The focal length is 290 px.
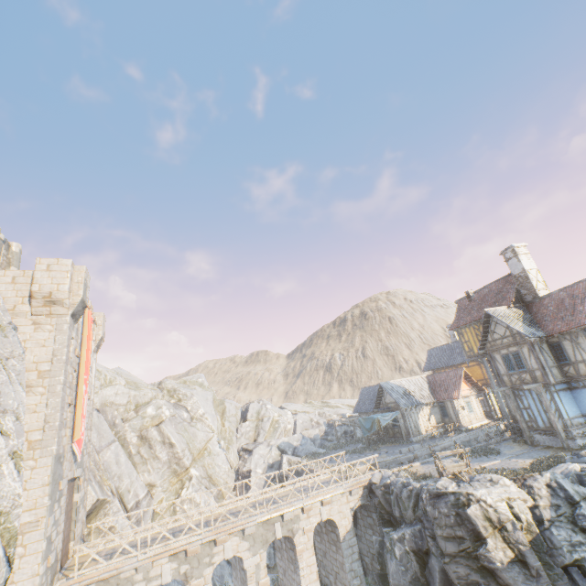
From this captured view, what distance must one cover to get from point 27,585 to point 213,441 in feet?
79.4

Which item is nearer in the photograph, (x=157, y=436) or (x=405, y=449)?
(x=405, y=449)

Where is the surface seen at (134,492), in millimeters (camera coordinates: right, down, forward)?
(-13495, 16918, 24891)

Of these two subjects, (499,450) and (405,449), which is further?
(405,449)

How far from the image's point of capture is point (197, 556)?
15273 mm

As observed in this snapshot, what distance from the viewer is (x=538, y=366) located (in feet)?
66.2

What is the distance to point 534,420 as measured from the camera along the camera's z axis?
69.3ft

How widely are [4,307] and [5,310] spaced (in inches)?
5.2

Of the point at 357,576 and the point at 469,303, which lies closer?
the point at 357,576

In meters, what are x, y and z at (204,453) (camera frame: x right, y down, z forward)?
(-9.86, 17.93, 32.69)

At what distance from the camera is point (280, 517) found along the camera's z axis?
17484mm

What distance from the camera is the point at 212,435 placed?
34.9 m

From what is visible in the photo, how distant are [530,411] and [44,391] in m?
30.1

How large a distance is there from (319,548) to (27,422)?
19.9 meters

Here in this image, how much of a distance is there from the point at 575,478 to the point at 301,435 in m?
28.9

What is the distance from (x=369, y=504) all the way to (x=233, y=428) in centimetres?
2367

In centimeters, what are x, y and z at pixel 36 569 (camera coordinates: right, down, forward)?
(-992, 1069, 1131)

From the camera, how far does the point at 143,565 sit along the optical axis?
14141mm

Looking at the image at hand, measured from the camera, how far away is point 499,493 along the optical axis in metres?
13.8

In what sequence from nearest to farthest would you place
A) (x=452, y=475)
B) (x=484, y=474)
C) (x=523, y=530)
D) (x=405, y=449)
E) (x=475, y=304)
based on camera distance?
(x=523, y=530)
(x=484, y=474)
(x=452, y=475)
(x=405, y=449)
(x=475, y=304)

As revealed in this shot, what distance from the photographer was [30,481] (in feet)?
40.0

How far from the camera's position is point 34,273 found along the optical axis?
1483cm

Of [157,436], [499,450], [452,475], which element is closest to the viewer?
[452,475]
